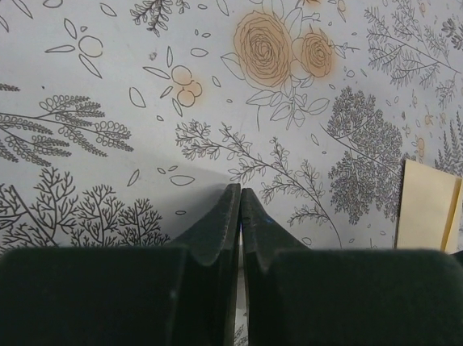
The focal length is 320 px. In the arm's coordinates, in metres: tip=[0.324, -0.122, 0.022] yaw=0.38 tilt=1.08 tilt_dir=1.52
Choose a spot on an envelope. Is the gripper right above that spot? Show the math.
Envelope: at (431, 192)
Where the gripper would land: (234, 193)
Offset right in the picture ≈ 0.202 m
Offset up in the picture ≈ -0.006 m
Picture right, in the arm's axes = (cos(yaw), sin(yaw)) = (cos(0.38), sin(0.38)) = (0.929, 0.371)
Picture up, in the arm's axes = (-sin(yaw), cos(yaw)) = (-0.371, 0.929)
Move = offset right × picture right + offset up × picture up = 0.202 × (0.929, 0.371) + (-0.006) × (-0.371, 0.929) = (0.190, 0.069) m
Goal = tip + move = (0.324, -0.122) + (0.190, 0.069) = (0.514, -0.053) m
Distance to move = √(0.190² + 0.069²) = 0.202 m
Lined up (within 0.02 m)? 0.202 ≥ 0.02, so no
